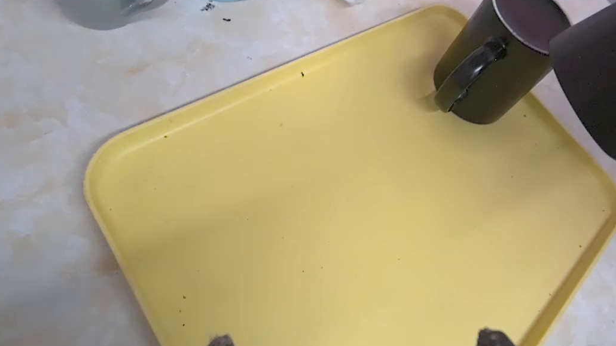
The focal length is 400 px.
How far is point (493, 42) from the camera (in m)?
0.30
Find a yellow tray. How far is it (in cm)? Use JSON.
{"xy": [335, 225], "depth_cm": 28.7}
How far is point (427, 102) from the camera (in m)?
0.37
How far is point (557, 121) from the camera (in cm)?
41.0
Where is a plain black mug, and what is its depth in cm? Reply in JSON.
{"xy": [496, 64], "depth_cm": 31.2}
